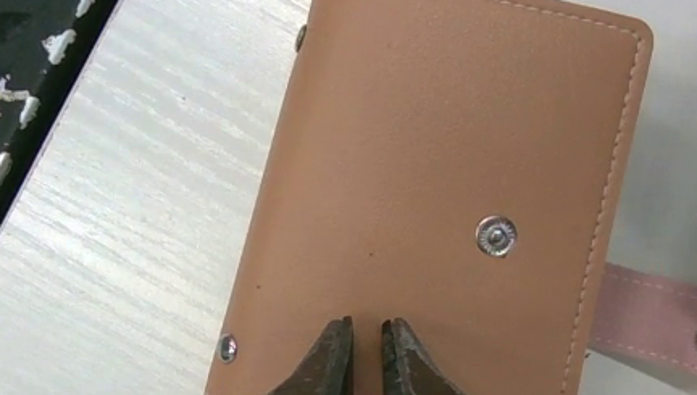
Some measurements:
please estimate depth for point (221, 4)
In inches, please.

Roughly 6.8 inches.

Who's farther from the camera here, point (549, 12) or point (113, 221)?

Farther: point (113, 221)

Give an estimate of the distance between point (630, 361) and point (549, 12). In inches, please.

3.6 inches or so.

Guess how far point (630, 361) is from the lens. In inches, please.

Roughly 6.9 inches.

what is distance of point (231, 353) to the camera
In inches, please.

Around 6.1 inches.

distance camera point (213, 357)
In inches, please.

Close to 6.7 inches.

